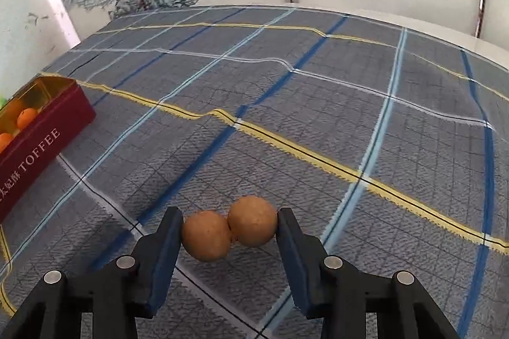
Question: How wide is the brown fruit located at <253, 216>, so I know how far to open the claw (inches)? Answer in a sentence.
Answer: Edge to edge, the brown fruit located at <253, 216> spans 0.9 inches.

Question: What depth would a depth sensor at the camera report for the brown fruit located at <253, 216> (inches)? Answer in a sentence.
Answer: Looking through the camera, the brown fruit located at <253, 216> is about 4.3 inches away.

